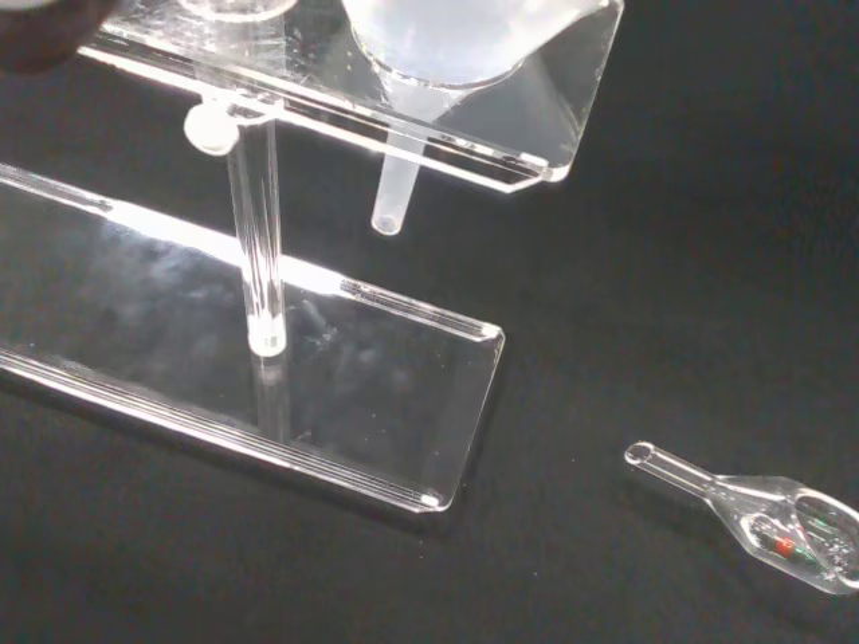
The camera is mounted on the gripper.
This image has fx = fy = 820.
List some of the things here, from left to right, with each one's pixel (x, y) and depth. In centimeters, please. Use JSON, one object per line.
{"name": "clear acrylic rack", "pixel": [247, 348], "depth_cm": 37.0}
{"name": "clear glass funnel", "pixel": [807, 534], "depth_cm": 34.3}

